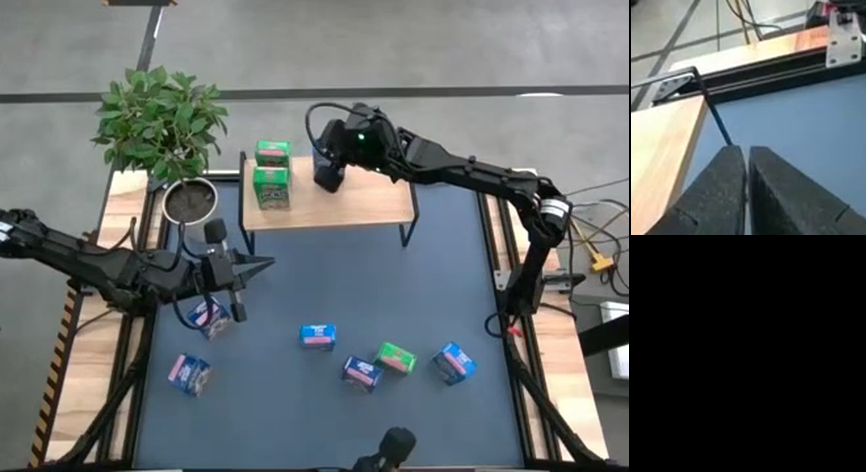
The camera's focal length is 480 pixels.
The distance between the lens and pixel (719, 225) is 0.07 m.
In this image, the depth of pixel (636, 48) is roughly 3.46 m.
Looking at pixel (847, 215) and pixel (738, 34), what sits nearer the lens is pixel (847, 215).
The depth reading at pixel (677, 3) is 3.93 m.
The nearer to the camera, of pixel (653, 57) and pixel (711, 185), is pixel (711, 185).
